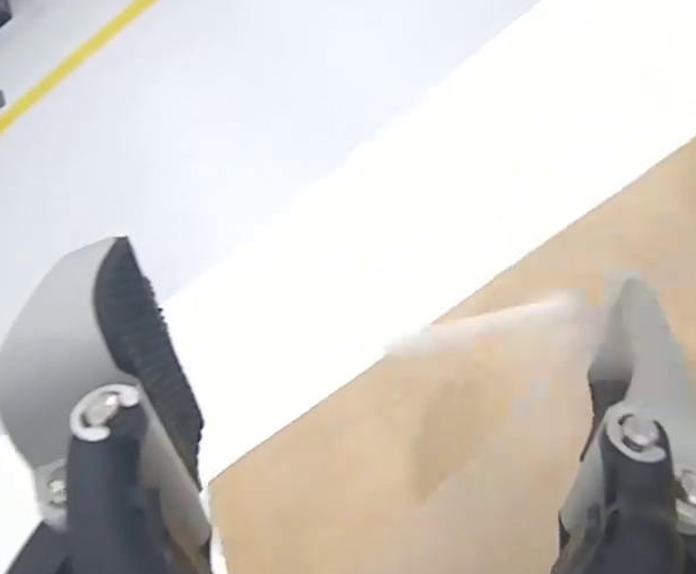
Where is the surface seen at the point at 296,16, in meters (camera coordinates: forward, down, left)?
(1.582, -0.788, 0.152)

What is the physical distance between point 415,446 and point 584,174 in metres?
0.298

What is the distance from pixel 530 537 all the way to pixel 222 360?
350mm

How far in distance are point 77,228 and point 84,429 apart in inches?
66.63

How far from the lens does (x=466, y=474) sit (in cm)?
22.8

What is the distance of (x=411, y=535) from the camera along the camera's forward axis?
0.748 feet

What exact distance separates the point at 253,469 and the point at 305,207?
12.15 inches

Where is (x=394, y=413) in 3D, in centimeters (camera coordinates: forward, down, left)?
(25.2, 5.8, -2.1)

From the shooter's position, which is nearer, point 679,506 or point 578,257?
point 679,506

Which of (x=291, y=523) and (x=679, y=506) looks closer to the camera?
(x=679, y=506)

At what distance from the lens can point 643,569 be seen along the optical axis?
0.227ft

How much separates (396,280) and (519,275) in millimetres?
215

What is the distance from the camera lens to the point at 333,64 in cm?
145.2

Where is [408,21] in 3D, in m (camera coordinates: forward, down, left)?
(1.412, -0.698, -0.159)

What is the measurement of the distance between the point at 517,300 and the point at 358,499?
11.4 cm

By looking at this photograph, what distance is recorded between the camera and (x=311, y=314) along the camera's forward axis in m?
0.486

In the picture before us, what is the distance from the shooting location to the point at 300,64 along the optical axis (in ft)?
4.917

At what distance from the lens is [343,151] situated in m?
1.330

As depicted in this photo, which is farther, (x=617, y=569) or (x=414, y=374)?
(x=414, y=374)

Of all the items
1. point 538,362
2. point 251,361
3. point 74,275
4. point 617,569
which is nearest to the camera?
point 617,569

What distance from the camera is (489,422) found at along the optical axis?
0.764 ft

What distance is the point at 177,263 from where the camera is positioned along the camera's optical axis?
1.400 meters

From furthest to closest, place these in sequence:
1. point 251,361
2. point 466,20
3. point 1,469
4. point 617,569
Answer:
point 466,20 > point 1,469 > point 251,361 > point 617,569
